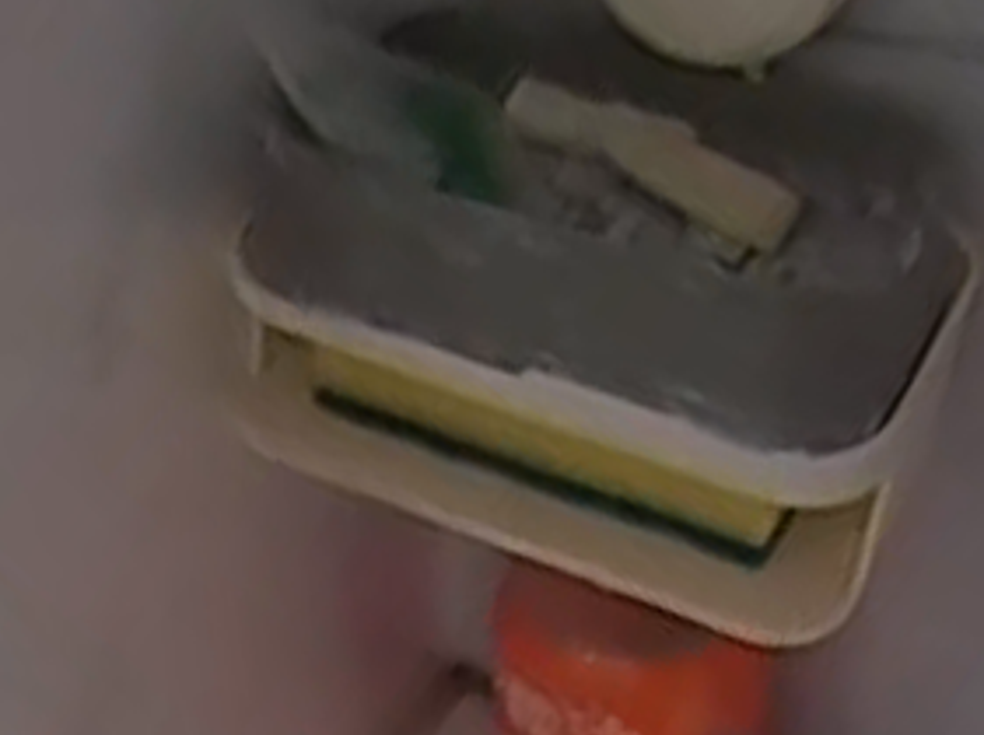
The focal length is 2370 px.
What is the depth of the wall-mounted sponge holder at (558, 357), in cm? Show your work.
Endpoints: (244, 162), (932, 417)
Physical size ≈ 14.3 cm
Size in the image = √((932 - 244)² + (417 - 162)²) = 734 px
Distance = focal length × physical size / size in the image = 2370 × 14.3 / 734 = 46.2 cm
